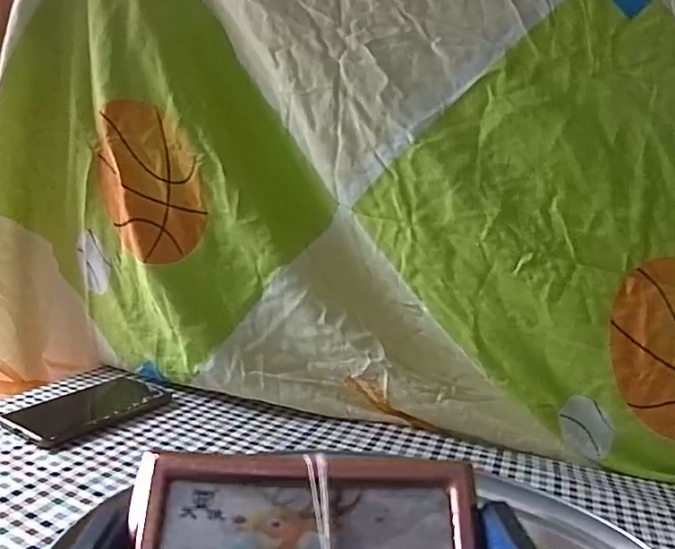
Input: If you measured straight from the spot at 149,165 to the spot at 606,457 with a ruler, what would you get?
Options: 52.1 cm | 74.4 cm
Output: 52.1 cm
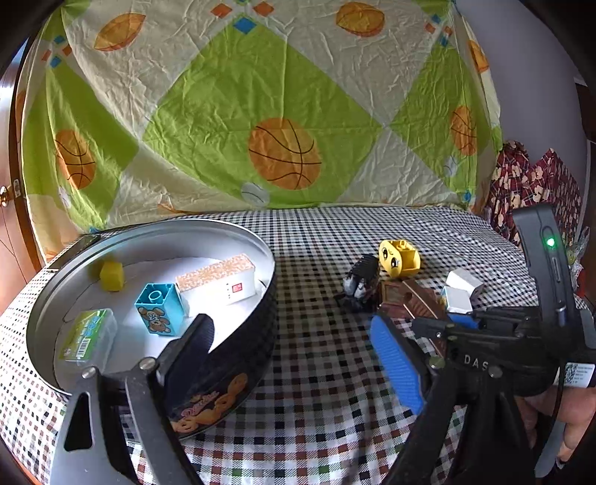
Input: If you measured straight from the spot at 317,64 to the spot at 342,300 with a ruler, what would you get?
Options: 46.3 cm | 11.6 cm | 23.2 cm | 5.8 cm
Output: 46.3 cm
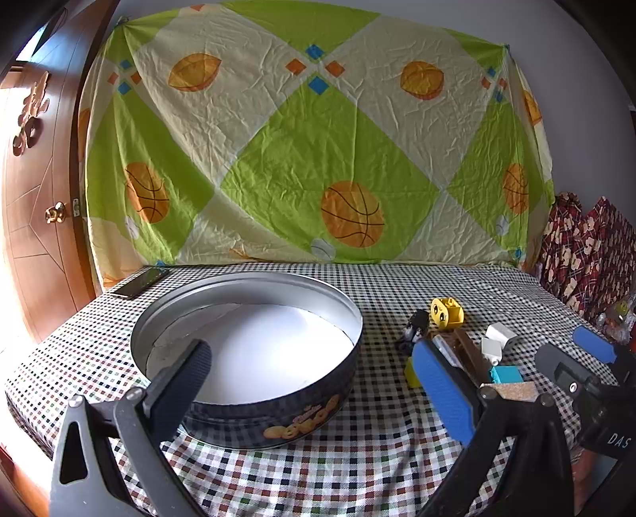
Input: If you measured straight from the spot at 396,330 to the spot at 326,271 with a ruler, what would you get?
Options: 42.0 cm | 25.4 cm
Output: 25.4 cm
